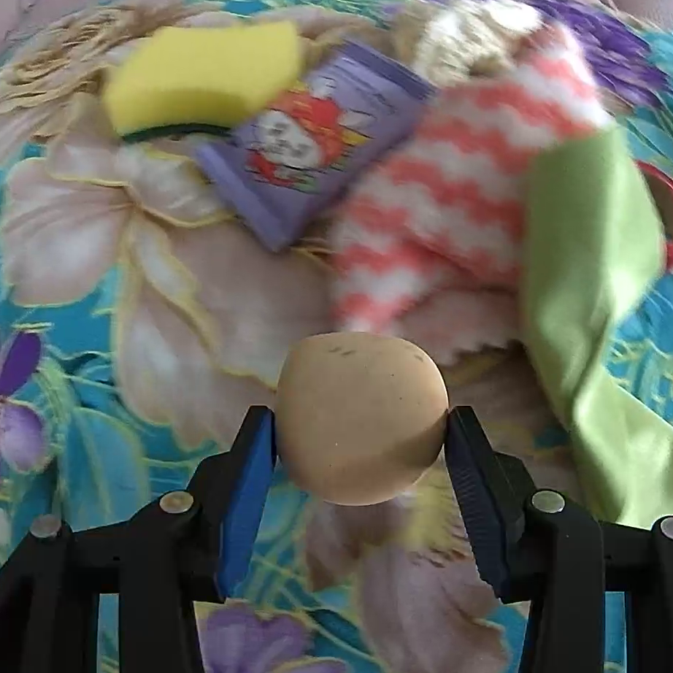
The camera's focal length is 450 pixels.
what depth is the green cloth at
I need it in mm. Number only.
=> 108
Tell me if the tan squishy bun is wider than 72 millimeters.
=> No
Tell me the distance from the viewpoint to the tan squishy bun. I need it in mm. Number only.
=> 111
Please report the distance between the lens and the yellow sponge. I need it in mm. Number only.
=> 185
